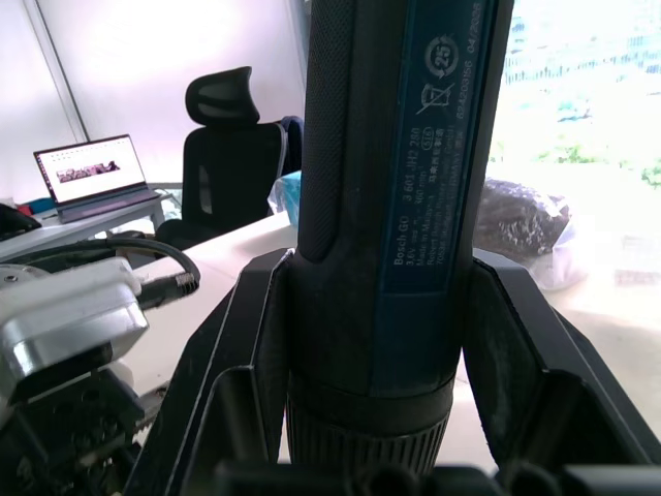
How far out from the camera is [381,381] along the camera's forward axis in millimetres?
77

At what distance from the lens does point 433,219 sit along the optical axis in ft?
0.221

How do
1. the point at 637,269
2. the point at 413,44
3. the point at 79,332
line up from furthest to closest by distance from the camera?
the point at 637,269 > the point at 79,332 > the point at 413,44

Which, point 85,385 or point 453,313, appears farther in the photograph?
point 85,385

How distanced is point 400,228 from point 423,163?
0.44 inches

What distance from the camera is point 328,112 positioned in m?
0.067

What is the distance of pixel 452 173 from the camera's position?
6.6 cm

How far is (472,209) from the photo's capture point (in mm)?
70

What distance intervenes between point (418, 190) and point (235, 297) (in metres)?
0.036

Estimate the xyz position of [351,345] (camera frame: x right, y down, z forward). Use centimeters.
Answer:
(0.4, 1.9, 7.5)

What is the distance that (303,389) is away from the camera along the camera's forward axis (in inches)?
3.28

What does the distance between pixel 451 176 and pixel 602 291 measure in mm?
387

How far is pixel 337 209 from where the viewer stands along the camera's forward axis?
0.229ft

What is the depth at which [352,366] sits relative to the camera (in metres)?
0.076

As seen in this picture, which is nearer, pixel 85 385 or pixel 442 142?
pixel 442 142

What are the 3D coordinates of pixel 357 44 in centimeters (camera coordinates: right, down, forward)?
(0.4, -3.1, 6.2)

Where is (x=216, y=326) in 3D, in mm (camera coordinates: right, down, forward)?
(-19, 13, 66)

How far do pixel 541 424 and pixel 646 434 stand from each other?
0.041ft

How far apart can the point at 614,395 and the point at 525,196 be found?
1.239ft

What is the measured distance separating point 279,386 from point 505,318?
4.1 cm

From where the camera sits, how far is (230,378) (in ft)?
0.192

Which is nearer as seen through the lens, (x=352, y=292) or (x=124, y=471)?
(x=352, y=292)

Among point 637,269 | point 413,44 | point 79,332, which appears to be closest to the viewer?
point 413,44
